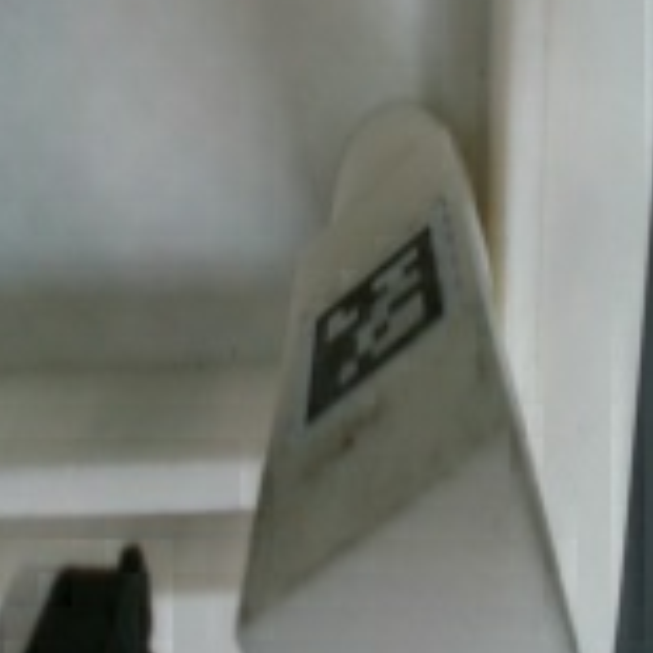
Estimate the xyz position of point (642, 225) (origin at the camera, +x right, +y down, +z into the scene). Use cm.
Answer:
(5.9, -1.0, 11.9)

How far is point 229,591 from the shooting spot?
5.75 inches

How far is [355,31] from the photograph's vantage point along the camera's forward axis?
0.464 feet

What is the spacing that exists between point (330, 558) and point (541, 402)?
0.077 meters

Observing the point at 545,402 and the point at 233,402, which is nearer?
the point at 545,402

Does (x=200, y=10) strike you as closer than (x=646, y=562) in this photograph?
Yes

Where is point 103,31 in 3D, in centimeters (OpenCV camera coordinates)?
(-4.7, -3.6, 14.5)

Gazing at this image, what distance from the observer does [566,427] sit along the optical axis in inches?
5.11

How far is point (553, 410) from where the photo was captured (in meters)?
0.129

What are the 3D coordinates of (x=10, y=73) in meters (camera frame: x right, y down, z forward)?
(-0.068, -0.031, 0.149)

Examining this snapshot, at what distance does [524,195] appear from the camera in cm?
12.0

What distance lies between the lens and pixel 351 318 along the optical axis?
9.4cm

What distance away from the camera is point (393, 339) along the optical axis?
0.273 ft

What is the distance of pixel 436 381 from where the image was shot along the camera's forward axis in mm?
72

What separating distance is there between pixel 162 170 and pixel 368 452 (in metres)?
0.094

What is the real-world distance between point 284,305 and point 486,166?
50mm

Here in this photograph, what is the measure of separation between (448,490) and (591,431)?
8.0 centimetres

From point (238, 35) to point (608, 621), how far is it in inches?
4.18

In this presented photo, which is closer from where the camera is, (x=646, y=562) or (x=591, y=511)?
(x=591, y=511)

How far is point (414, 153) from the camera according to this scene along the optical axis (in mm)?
125

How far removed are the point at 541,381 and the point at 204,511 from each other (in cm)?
7.6
